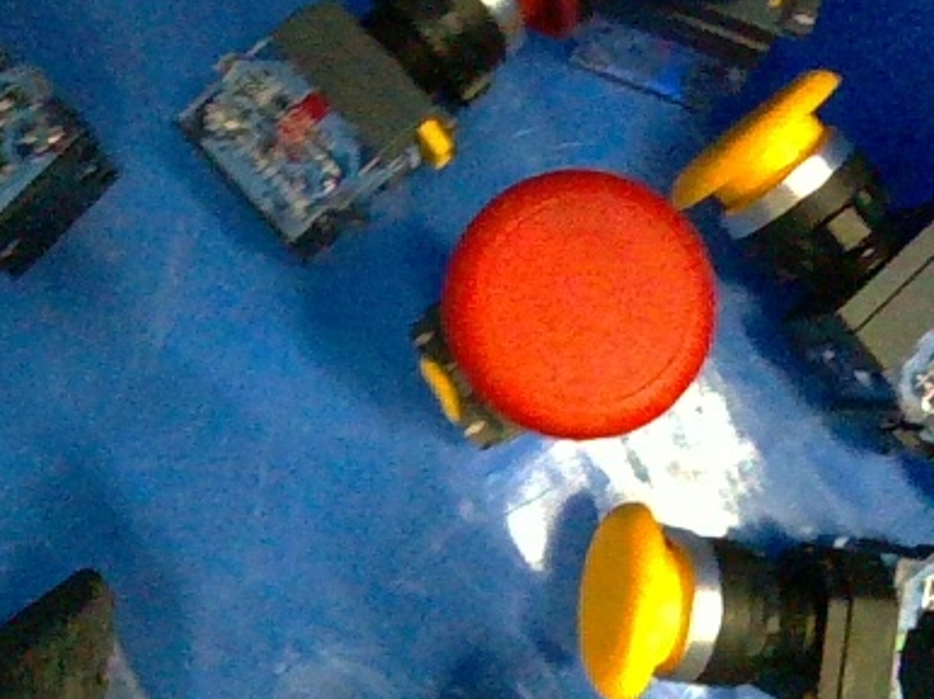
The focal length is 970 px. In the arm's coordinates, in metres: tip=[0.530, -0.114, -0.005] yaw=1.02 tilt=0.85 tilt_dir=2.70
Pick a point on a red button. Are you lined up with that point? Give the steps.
Red button: at (579, 303)
Spot straight below the gripper: (515, 665)
Offset right in the picture ≈ 0.011 m
Offset up in the picture ≈ 0.042 m
Picture right, in the arm's axes = (cos(yaw), sin(yaw)) = (cos(1.02), sin(1.02)) = (0.523, 0.852)
Picture up, in the arm's axes = (-sin(yaw), cos(yaw)) = (-0.852, 0.523)
Move = offset right · picture right + offset up · picture up = 0.011 · (0.523, 0.852) + 0.042 · (-0.852, 0.523) = (-0.030, 0.031) m
New position = tip + move = (0.530, -0.114) + (-0.030, 0.031) = (0.500, -0.083) m
Length of the move = √((-0.030)² + 0.031²) = 0.043 m
Lined up (within 0.02 m)? 0.043 ≥ 0.02, so no
